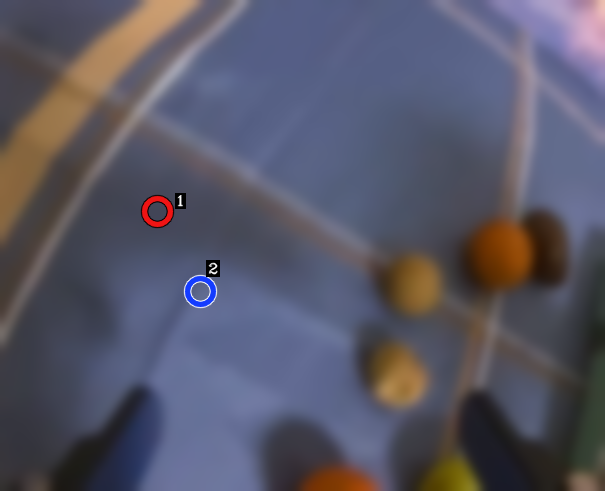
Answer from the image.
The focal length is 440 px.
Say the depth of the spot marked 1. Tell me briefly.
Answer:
Roughly 17.8 centimeters from the viewpoint.
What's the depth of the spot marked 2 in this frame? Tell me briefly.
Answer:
Somewhere near 17.3 centimeters.
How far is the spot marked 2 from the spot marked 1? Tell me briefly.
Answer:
About 3.9 centimeters.
